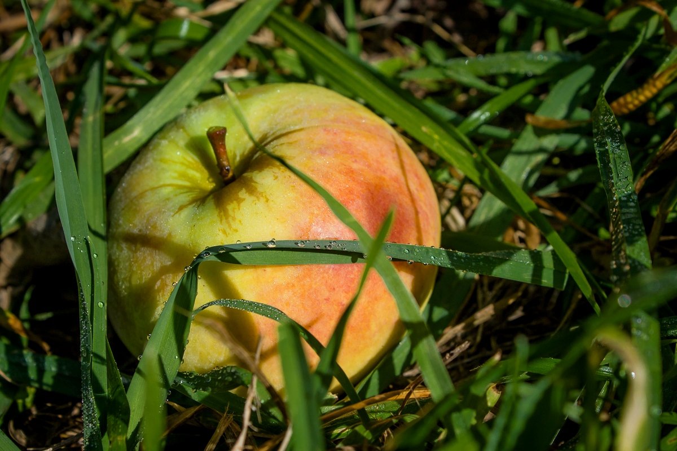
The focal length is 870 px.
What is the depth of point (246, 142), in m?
0.208
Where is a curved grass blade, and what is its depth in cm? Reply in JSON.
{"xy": [409, 253], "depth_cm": 18.3}
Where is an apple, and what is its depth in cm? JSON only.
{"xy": [268, 208], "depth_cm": 18.3}
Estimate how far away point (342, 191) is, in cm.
18.6
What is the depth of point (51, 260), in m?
0.245
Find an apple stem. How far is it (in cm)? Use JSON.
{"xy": [220, 152], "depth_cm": 19.7}
